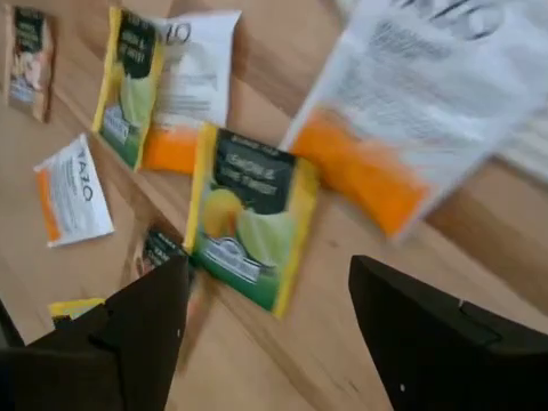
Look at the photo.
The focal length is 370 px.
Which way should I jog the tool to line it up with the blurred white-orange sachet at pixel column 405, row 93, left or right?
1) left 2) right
2) right
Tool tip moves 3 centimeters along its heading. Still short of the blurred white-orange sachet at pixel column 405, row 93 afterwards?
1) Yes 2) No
1) Yes
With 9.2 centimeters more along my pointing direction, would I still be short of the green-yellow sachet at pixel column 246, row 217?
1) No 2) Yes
1) No
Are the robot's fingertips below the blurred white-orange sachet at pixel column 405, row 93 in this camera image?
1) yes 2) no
1) yes
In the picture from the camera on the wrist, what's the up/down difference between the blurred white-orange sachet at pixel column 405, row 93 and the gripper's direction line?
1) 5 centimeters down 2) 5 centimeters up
2) 5 centimeters up
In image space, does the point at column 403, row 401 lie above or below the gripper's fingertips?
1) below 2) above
1) below
